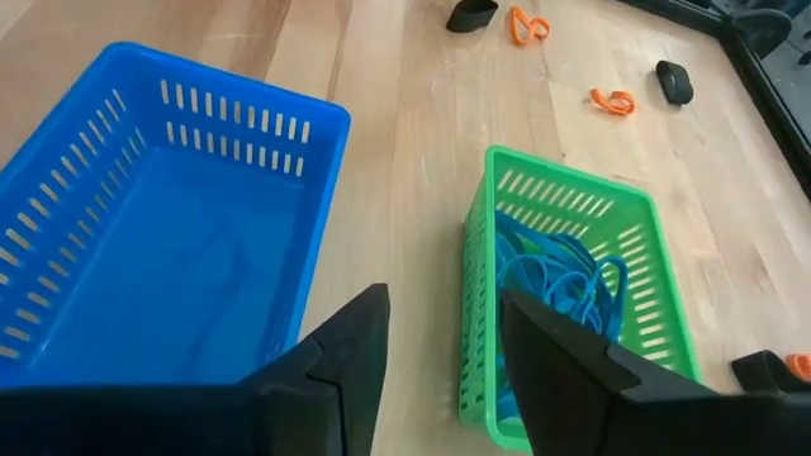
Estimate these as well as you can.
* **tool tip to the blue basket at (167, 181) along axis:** 12 centimeters
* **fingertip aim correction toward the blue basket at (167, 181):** 14 centimeters to the left / 0 centimeters up
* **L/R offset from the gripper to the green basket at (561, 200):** 8 centimeters to the right
